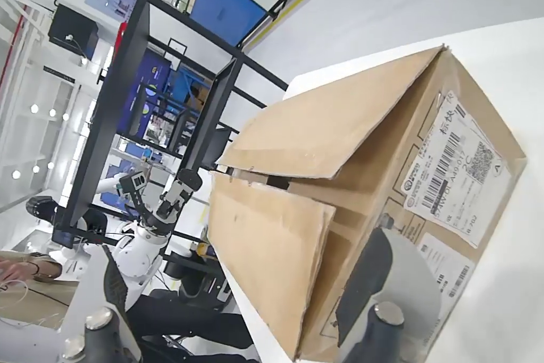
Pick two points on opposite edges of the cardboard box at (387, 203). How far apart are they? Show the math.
True span ≈ 26.5 cm
Edges: (250, 300), (503, 122)
Apparent span = √((503 − 250)² + (300 − 122)²) = 309 px
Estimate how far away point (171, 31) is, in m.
3.082
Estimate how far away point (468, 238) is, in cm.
21.5
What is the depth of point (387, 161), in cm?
16.7
